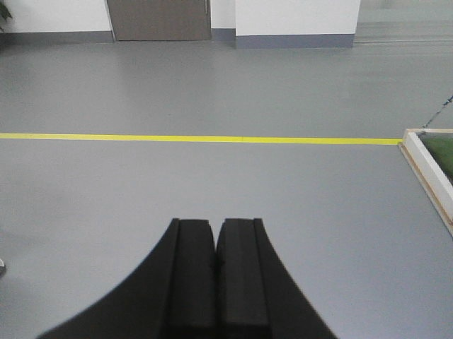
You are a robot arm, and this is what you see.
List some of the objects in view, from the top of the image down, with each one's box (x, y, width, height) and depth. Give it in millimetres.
gray door: [107, 0, 104, 40]; 3187 mm
white wooden frame box: [400, 129, 53, 107]; 1322 mm

